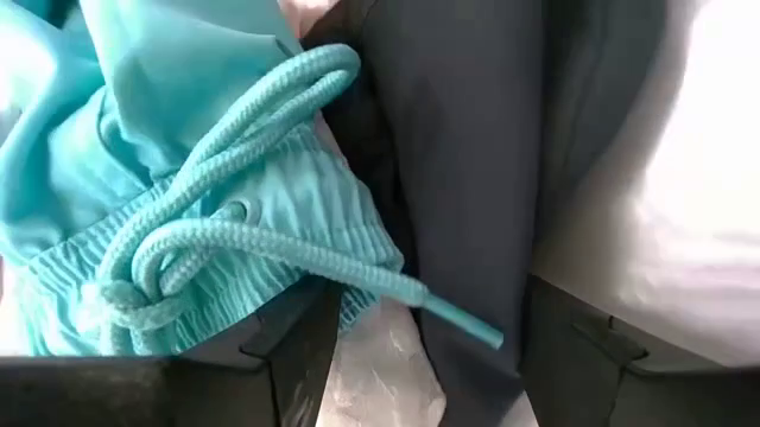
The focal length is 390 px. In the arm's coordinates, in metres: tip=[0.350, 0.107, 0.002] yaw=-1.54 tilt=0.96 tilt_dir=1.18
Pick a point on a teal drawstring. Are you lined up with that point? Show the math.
Teal drawstring: pixel (239, 225)
Spot straight below the gripper: (420, 280)
Gap right in the picture ≈ -0.006 m
Gap up in the picture ≈ 0.016 m
Picture right, in the arm's axes = (cos(yaw), sin(yaw)) = (cos(-1.54), sin(-1.54)) = (0.031, -1.000)
Picture up, in the arm's axes = (-sin(yaw), cos(yaw)) = (1.000, 0.031)
Move = gap right * picture right + gap up * picture up = -0.006 * (0.031, -1.000) + 0.016 * (1.000, 0.031) = (0.016, 0.006) m
New position = tip + move = (0.350, 0.107) + (0.016, 0.006) = (0.366, 0.113) m
Length of the move = sqrt(0.016^2 + 0.006^2) = 0.017 m
Lined up (within 0.02 m)? 0.017 < 0.02, so yes
